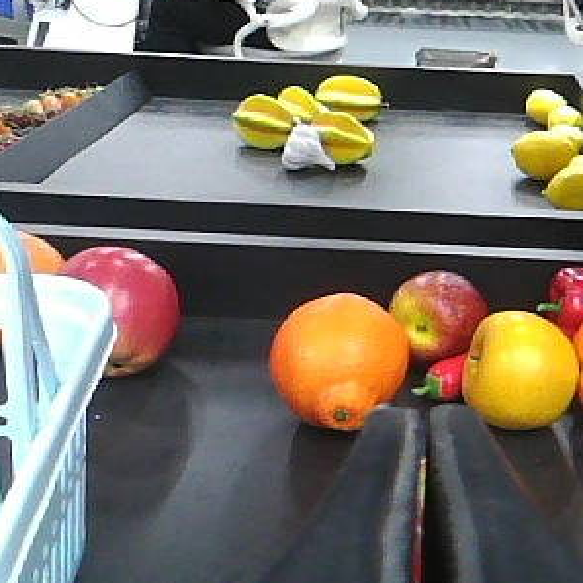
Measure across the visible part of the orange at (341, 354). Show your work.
Physical span ≈ 9.3 cm
Opposite edges: (290, 407), (385, 311)
Span in pixels = √((385 - 290)² + (407 - 311)²) = 135 px
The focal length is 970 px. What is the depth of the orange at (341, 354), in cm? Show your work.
Depth = focal length × physical span / span in pixels = 970 × 9.3 / 135 = 66.8 cm
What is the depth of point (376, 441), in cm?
10.6
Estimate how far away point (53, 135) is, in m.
1.26
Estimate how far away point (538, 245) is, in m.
0.94
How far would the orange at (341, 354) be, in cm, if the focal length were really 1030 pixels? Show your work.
Depth = focal length × physical span / span in pixels = 1030 × 9.3 / 135 = 71.0 cm
